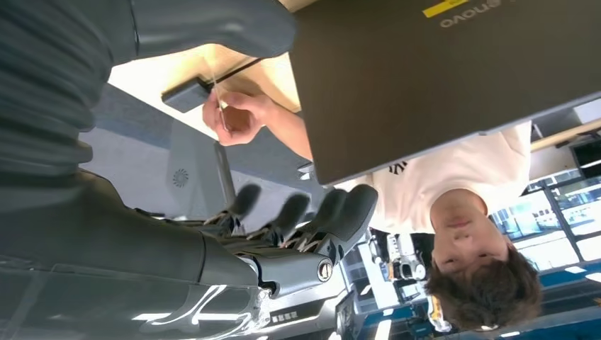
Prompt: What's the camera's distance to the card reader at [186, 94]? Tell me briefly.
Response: The card reader at [186, 94] lies at roughly 44.7 centimeters from the camera.

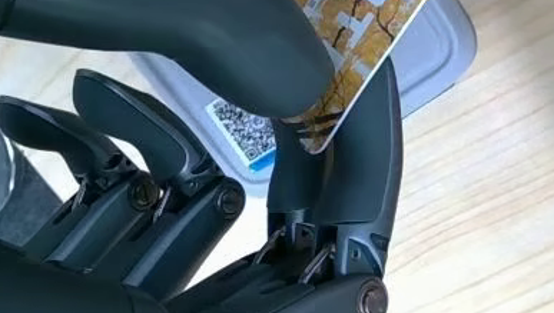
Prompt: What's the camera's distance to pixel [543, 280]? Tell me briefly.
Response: Pixel [543, 280] lies at roughly 21.5 centimeters from the camera.

